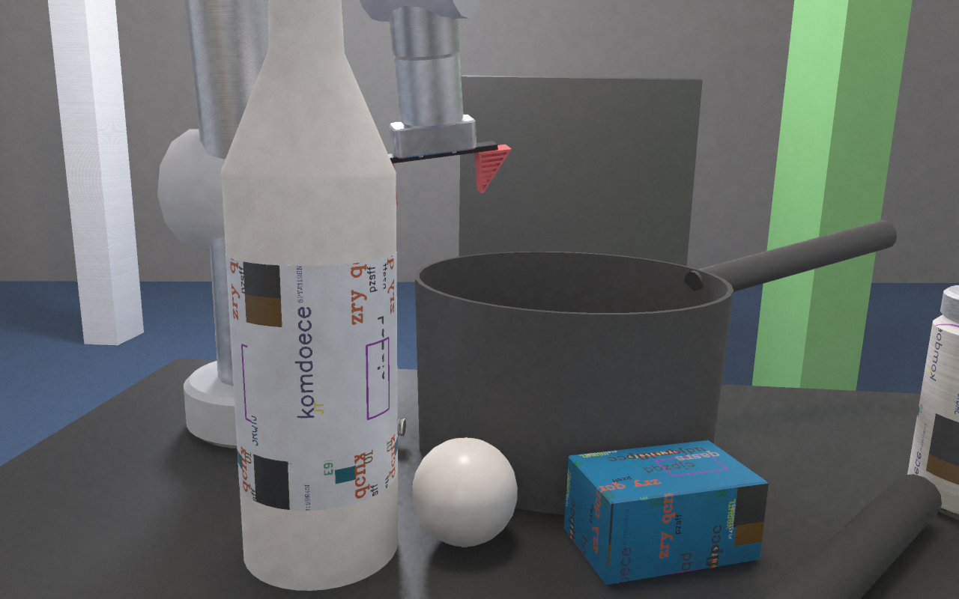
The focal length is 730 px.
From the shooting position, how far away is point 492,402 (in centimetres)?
39.9

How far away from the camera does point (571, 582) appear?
34.1 cm

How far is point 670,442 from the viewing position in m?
0.404

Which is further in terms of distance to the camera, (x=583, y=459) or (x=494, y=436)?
(x=494, y=436)

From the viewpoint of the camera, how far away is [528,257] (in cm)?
56.2

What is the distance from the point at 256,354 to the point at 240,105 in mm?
199

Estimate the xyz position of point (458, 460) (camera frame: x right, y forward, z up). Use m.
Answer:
(-0.010, 0.352, -0.078)

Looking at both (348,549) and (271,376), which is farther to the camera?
(348,549)

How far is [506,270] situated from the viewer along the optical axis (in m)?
0.559

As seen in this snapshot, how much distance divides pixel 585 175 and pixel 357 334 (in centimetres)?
193.0

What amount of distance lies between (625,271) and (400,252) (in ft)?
11.451

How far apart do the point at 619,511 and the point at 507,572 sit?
6.3cm

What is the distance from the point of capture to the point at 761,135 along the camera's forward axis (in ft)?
13.188

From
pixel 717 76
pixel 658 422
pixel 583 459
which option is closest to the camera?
pixel 583 459

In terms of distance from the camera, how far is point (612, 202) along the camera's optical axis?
7.146 feet

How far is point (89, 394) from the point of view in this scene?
2263 mm

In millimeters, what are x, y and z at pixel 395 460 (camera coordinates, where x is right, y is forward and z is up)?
(-41, 353, -78)

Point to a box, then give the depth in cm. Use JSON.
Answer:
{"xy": [663, 510], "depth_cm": 33.8}
